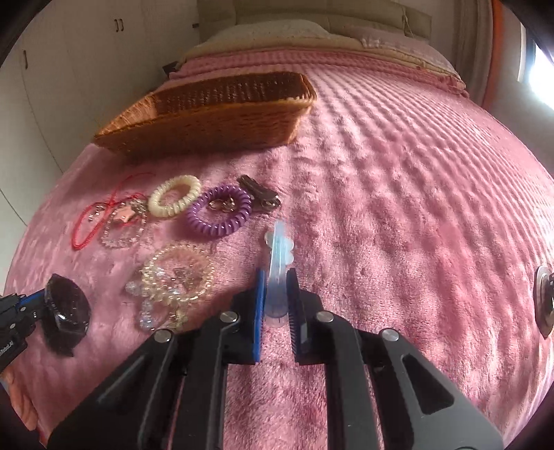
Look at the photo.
How far is the point at (435, 268) from where the picture was taken? -> 12.6 centimeters.
Check which of the point at (376, 96) and the point at (251, 203) is farther from the camera. -> The point at (376, 96).
What's the depth to the point at (279, 344)? -> 10.7 centimeters.
From where this photo was taken, how far away is the point at (124, 140)? -> 18.9 centimeters.
Pick the farther one: the point at (167, 164) or the point at (285, 178). -> The point at (167, 164).
Estimate the real-world distance between the point at (279, 344) and the point at (124, 140). -> 25.8 centimeters.
